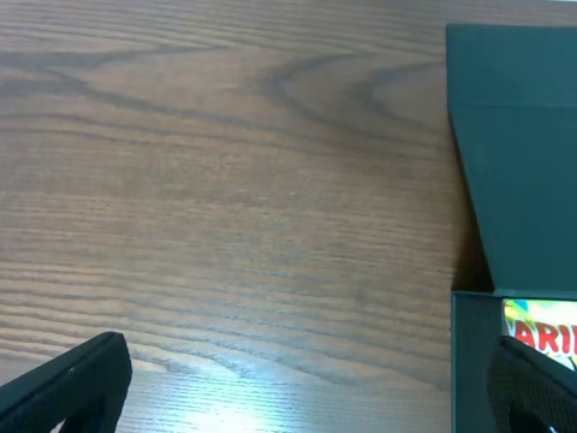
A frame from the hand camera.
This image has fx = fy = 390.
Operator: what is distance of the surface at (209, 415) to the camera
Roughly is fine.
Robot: About 318 mm
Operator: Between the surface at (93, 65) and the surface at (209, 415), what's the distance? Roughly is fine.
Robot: About 329 mm
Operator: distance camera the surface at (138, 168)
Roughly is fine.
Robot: About 352 mm
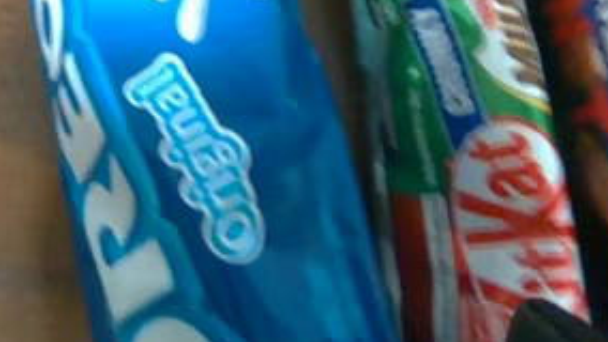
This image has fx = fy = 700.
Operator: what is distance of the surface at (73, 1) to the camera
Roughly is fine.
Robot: About 99 mm
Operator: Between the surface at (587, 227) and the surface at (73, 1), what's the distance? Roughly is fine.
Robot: About 93 mm
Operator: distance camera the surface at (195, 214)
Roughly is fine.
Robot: About 97 mm
